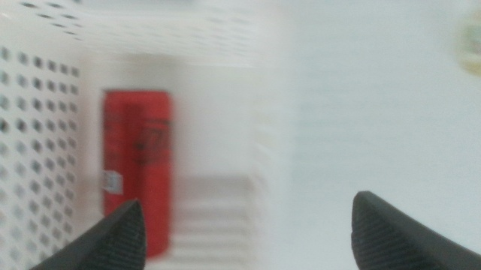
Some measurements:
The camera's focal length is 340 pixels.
the red can seen at (136,109) lateral offset from the fingertips: left: 8 centimeters
approach-axis distance from the gripper tips to the red can seen at (136,109): 15 centimeters
